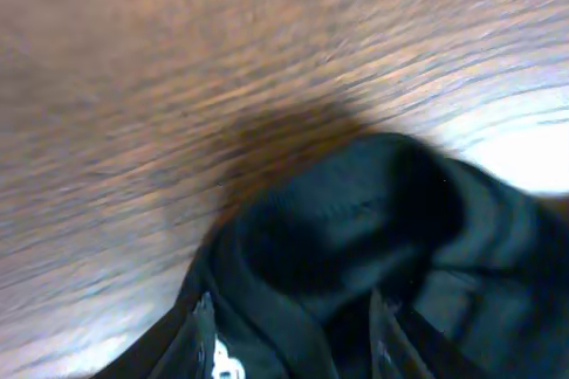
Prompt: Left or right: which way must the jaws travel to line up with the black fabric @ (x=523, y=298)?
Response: right

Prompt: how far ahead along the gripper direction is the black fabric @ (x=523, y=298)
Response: 5 mm

